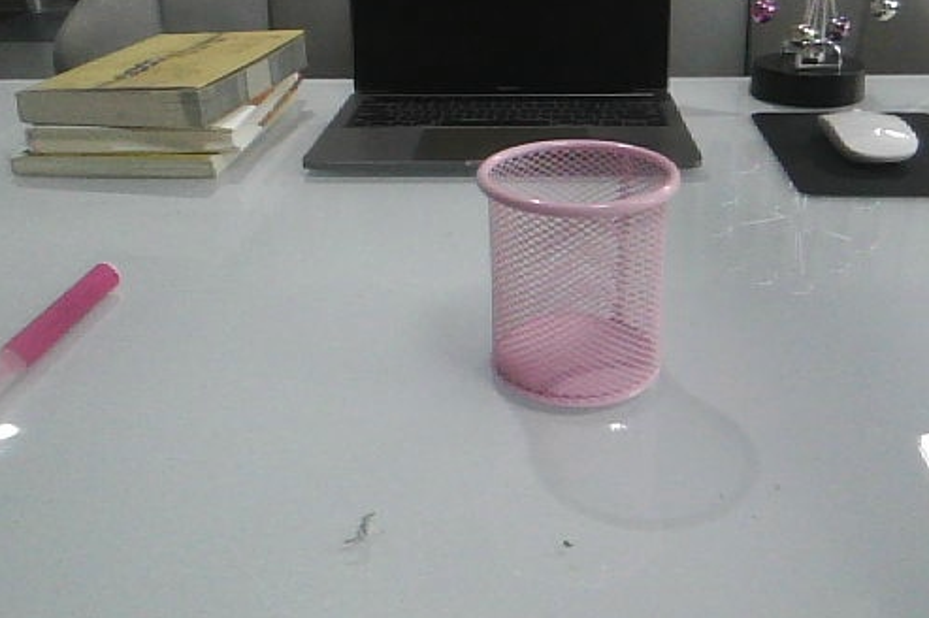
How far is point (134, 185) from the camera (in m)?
0.697
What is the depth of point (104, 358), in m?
0.456
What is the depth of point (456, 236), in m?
0.592
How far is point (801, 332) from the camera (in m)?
0.475
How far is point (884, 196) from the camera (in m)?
0.646
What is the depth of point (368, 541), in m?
0.337
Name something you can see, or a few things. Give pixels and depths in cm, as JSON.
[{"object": "pink highlighter pen", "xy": [55, 321], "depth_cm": 46.1}, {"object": "dark grey laptop", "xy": [490, 6], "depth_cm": 87.1}, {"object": "middle cream book", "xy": [228, 130], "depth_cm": 69.6}, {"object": "pink mesh pen holder", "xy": [579, 227], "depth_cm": 37.9}, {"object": "white computer mouse", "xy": [871, 136], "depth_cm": 69.2}]
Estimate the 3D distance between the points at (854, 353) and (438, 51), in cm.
54.4
